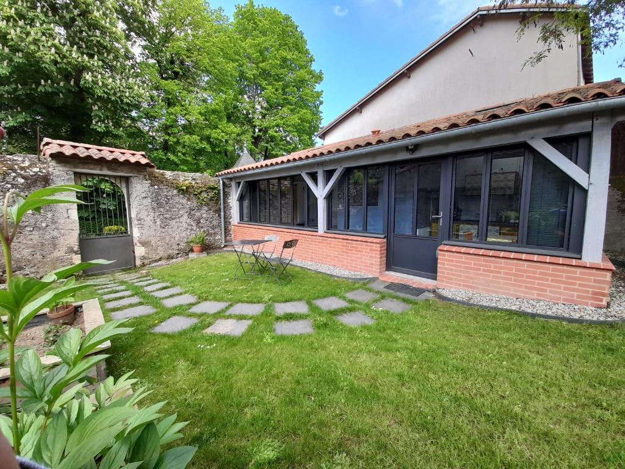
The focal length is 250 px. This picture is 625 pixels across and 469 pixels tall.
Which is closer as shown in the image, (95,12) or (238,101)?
(95,12)

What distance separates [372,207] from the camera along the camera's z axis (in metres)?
5.31

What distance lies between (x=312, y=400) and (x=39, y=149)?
7.35 metres

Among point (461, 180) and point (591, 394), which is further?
point (461, 180)

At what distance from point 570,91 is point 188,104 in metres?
12.0

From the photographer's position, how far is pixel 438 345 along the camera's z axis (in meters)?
2.61

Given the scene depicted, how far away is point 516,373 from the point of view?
85.1 inches

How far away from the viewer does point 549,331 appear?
9.05ft

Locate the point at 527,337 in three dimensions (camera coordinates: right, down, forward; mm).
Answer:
(2320, 1109, 2693)

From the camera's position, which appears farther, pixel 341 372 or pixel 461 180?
pixel 461 180

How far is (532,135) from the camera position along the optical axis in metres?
3.38

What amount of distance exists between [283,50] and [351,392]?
1610 centimetres

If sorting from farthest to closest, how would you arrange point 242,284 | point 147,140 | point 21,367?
point 147,140 → point 242,284 → point 21,367

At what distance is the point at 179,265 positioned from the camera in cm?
657

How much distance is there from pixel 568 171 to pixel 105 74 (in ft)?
40.0

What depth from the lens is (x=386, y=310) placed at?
3486 mm

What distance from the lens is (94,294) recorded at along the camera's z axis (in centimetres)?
447

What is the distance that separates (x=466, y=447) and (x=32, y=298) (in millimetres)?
2290

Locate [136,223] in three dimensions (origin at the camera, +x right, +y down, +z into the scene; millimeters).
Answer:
(-4598, -295, 6523)

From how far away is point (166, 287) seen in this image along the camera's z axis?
4.69 m

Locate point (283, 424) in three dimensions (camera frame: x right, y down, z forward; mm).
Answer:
(-201, 1317, 1730)

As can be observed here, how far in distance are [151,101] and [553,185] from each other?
13045 millimetres

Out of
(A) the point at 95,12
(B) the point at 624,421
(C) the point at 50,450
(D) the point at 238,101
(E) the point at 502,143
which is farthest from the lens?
(D) the point at 238,101
